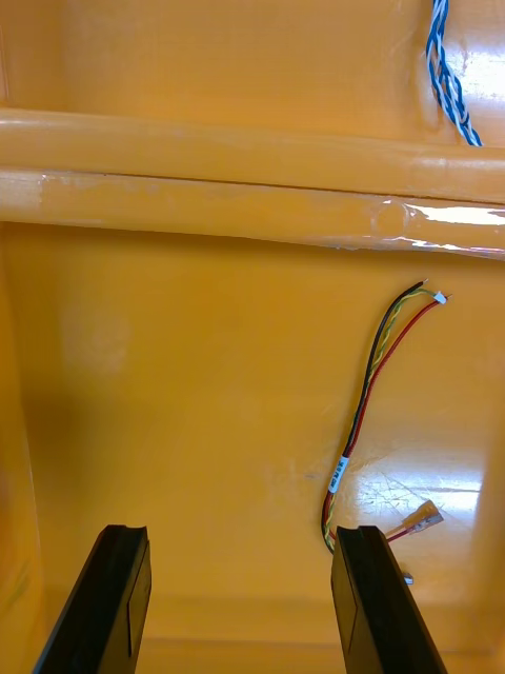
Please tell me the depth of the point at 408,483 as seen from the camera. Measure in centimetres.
23.5 cm
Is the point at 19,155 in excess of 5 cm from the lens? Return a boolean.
true
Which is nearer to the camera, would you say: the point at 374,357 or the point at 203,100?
the point at 203,100
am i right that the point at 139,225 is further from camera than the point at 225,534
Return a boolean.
false
